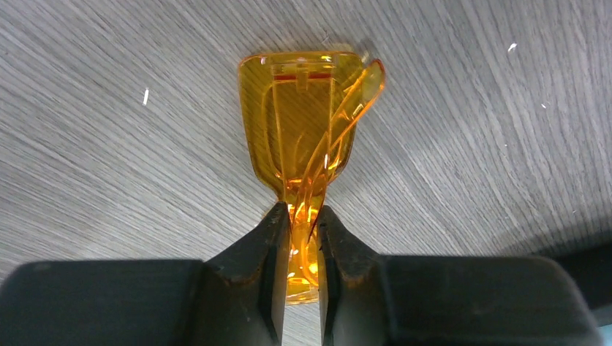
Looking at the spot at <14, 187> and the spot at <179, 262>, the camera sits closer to the spot at <179, 262>.
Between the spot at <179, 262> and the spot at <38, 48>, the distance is 11.4 centimeters.
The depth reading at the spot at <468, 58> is 12.0 centimeters.
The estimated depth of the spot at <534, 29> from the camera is 11.5 centimeters.
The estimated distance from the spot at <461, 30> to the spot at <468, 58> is 1.2 centimeters.
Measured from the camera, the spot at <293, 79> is 11.5 centimeters away.
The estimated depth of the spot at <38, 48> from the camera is 10.4 centimeters.
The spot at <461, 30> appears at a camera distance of 11.3 centimeters.
